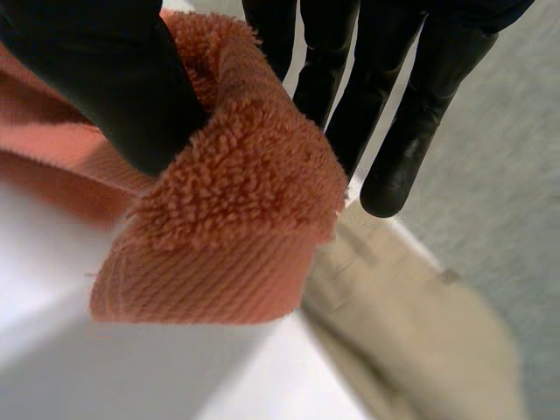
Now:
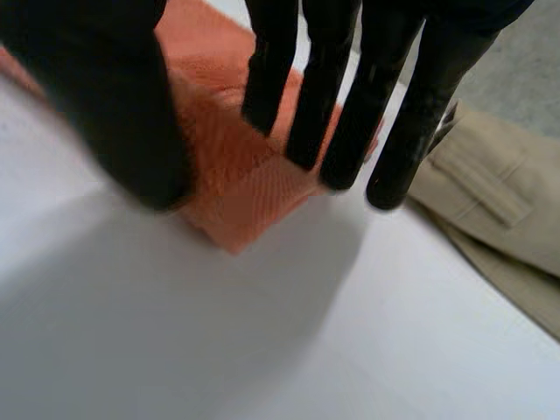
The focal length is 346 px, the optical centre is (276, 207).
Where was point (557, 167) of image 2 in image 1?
[371, 274]
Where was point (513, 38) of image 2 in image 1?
[432, 149]
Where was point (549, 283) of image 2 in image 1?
[357, 356]
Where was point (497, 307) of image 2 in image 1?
[315, 367]
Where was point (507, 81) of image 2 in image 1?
[425, 181]
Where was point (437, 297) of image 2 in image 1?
[267, 351]
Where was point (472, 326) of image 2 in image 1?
[285, 377]
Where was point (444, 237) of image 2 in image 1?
[298, 308]
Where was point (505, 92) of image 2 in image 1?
[422, 189]
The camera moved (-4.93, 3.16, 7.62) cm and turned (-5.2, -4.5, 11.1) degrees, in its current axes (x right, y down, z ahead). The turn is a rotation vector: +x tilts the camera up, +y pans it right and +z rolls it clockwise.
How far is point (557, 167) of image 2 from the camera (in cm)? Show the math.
Same point in image 1: (371, 274)
Lens distortion: small
Without the rotation = (371, 274) rotated by (5.2, 4.5, -11.1) degrees = (408, 221)
Disparity in x = 408 - 557 = -149 px
Pixels from centre = 408 - 276 = 132 px
Depth = (focal length * move right - pixels from centre * move ahead) / disparity = (346 * (-4.93) - 132 * 7.62) / (-149) = (-1705.78 - 1005.84) / (-149) = -2711.62 / (-149) = 18.2 cm
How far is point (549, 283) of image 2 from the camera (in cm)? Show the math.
Same point in image 1: (357, 356)
Lens distortion: small
Without the rotation = (357, 356) rotated by (5.2, 4.5, -11.1) degrees = (407, 303)
Disparity in x = 407 - 549 = -142 px
Pixels from centre = 407 - 276 = 131 px
Depth = (focal length * move right - pixels from centre * move ahead) / disparity = (346 * (-4.93) - 131 * 7.62) / (-142) = (-1705.78 - 998.22) / (-142) = -2704 / (-142) = 19.0 cm
